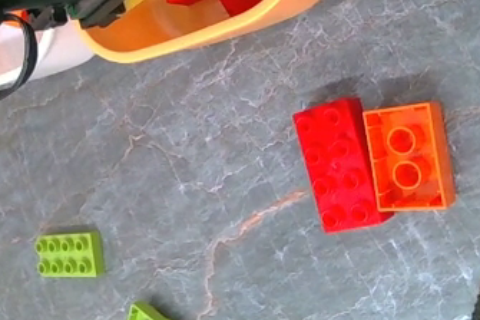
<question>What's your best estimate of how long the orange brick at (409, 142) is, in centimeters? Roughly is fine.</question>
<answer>Roughly 5 cm.</answer>
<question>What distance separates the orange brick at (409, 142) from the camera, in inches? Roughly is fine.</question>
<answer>The depth is 10 in.</answer>
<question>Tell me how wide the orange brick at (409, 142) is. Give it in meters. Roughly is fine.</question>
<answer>It measures about 0.03 m.</answer>
